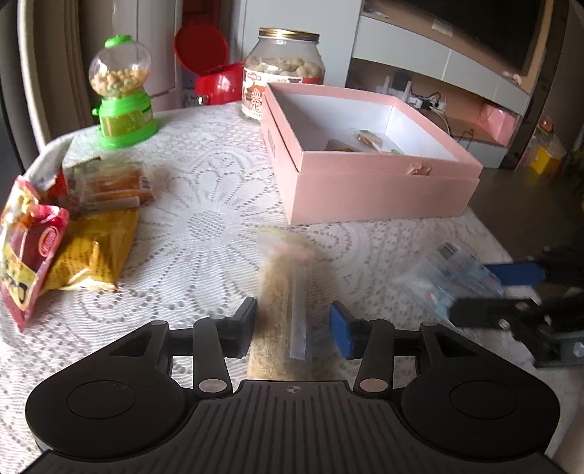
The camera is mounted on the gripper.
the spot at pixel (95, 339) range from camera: 0.129 m
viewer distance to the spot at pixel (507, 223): 1.300 m
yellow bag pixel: (91, 251)
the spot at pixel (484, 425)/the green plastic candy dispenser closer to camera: The spot at pixel (484, 425)
